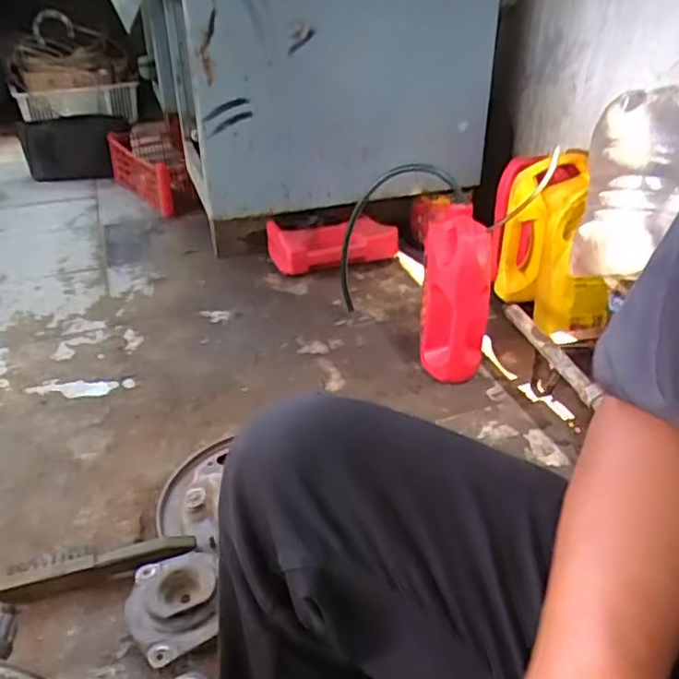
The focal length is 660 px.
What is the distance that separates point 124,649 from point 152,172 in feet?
4.64

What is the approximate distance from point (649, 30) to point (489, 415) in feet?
2.37

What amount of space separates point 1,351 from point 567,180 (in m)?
1.13

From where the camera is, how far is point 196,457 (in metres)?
1.01

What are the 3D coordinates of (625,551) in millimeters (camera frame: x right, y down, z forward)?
(136, 100, 312)

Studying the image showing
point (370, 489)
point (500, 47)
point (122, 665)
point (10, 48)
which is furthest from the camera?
point (10, 48)

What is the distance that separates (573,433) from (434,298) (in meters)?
0.32

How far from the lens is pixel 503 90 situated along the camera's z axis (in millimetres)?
1376

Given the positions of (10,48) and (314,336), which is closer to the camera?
(314,336)

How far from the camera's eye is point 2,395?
3.792ft

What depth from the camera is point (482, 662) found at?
360 mm

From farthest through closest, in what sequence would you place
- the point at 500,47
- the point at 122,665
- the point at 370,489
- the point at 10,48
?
the point at 10,48, the point at 500,47, the point at 122,665, the point at 370,489

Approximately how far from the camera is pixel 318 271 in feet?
4.95

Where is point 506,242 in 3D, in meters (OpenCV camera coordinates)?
(0.323, -0.188, 1.272)

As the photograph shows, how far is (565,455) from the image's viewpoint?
3.315 ft

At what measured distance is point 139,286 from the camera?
1501mm

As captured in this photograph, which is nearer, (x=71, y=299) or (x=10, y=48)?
(x=71, y=299)

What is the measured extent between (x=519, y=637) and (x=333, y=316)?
3.417 ft

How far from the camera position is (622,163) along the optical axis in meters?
0.92

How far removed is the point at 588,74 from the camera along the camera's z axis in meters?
1.26

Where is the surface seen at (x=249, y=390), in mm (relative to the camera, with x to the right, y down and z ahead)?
(-159, 91, 1165)

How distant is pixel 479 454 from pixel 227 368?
84.9 centimetres

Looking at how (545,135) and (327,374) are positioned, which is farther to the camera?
(545,135)
